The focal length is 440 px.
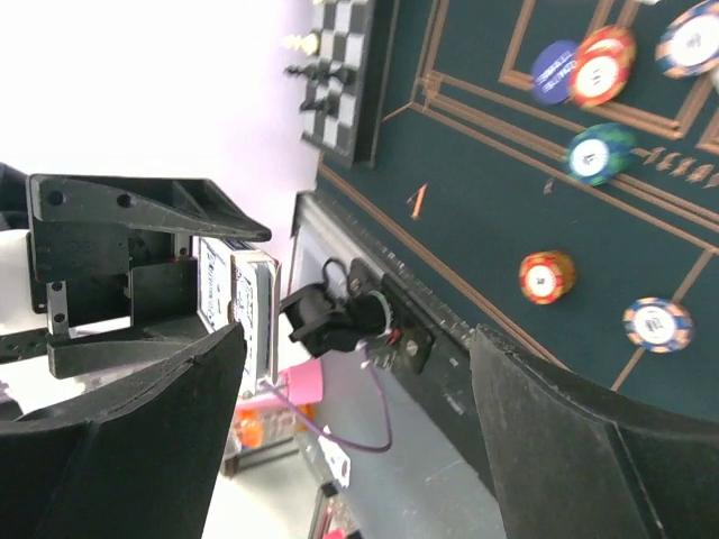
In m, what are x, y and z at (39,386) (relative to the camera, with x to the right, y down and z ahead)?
(-0.275, 0.097, 0.374)

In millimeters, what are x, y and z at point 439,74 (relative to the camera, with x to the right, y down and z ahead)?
(87, -218, 479)

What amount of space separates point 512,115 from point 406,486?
535 mm

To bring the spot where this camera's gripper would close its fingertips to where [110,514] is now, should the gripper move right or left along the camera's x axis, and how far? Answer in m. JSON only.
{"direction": "left", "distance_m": 0.039}

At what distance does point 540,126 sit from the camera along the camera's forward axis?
384mm

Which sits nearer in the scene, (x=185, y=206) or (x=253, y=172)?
(x=185, y=206)

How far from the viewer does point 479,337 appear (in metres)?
0.137

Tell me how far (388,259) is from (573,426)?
0.540 metres

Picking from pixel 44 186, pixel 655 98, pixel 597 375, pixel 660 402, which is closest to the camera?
pixel 44 186

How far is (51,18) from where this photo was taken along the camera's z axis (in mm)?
507

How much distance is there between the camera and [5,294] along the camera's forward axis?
0.243m

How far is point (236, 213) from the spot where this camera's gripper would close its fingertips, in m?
0.153

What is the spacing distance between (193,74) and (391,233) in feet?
1.168

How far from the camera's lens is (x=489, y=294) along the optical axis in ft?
1.522

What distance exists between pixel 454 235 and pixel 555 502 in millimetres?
428

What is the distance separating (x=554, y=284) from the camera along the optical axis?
1.198 ft

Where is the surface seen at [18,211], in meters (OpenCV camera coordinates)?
(-0.226, -0.041, 0.288)

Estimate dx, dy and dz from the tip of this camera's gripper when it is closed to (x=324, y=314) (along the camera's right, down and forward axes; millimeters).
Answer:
(-42, 30, 392)

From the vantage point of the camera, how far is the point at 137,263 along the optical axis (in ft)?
0.906

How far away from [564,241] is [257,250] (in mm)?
278

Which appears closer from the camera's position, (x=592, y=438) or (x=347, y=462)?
(x=592, y=438)

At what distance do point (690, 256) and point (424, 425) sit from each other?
393mm

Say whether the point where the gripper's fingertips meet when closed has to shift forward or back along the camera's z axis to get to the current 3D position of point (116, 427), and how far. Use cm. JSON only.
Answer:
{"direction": "back", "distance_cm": 7.8}

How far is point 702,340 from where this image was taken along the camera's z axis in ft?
0.994

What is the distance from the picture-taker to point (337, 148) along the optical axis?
0.611 m

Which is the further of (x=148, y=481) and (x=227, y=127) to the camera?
(x=227, y=127)

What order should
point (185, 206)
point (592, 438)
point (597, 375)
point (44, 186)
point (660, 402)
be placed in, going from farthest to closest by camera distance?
point (597, 375) > point (660, 402) > point (185, 206) > point (44, 186) > point (592, 438)
